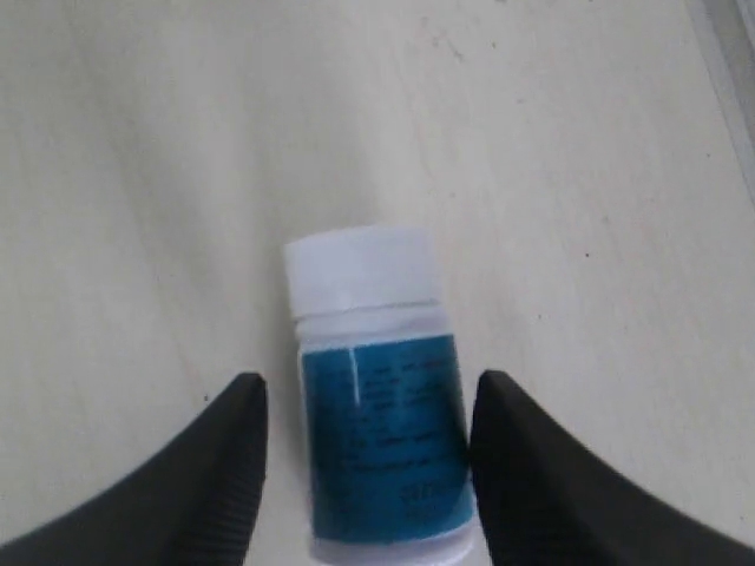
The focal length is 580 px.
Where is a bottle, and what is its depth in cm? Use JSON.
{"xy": [392, 501], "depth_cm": 10.6}
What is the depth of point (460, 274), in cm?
17.1
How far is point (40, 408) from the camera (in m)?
0.130
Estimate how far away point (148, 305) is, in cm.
14.1
